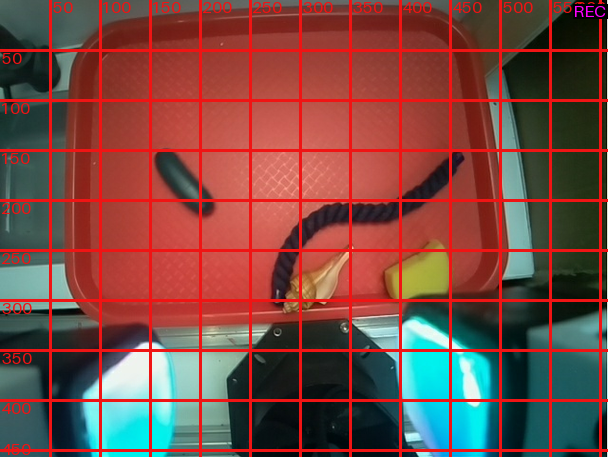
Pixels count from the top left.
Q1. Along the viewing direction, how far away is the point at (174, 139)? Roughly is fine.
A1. 30 centimeters

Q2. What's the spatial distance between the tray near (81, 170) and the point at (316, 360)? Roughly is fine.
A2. 28 centimeters

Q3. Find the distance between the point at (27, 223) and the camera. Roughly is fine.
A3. 30 centimeters

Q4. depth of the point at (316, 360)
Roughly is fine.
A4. 24 centimeters

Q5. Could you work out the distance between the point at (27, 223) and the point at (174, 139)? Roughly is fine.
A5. 17 centimeters

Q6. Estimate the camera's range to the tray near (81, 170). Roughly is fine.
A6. 29 centimeters

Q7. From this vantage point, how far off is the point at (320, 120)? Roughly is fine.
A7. 31 centimeters

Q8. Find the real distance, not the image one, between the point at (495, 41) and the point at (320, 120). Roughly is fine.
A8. 19 centimeters

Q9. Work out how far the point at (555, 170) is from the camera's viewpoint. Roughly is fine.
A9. 27 centimeters

